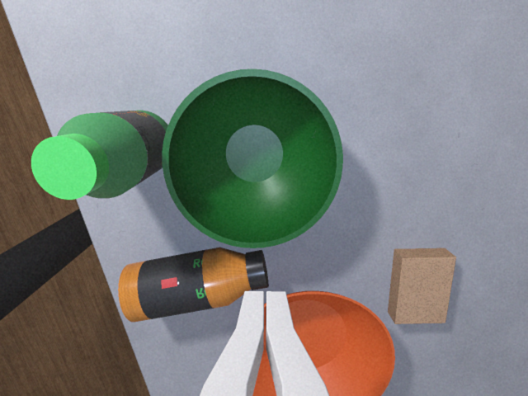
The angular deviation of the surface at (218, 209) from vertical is 33 degrees.
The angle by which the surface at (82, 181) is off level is 0 degrees.
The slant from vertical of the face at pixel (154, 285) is 56 degrees.
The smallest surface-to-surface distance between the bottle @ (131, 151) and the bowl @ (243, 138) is 0.5cm.
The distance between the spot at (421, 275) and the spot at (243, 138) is 18.3cm.
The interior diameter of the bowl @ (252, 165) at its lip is 10.8cm.
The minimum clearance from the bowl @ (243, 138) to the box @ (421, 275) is 9.0cm.
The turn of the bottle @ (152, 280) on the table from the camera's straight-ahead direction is 80 degrees.
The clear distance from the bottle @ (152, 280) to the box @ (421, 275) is 10.9cm.
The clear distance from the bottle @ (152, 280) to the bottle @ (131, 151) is 6.6cm.
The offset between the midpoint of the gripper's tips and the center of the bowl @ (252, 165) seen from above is 4.1cm.
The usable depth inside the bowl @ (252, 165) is 4.8cm.
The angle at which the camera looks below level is 74 degrees.
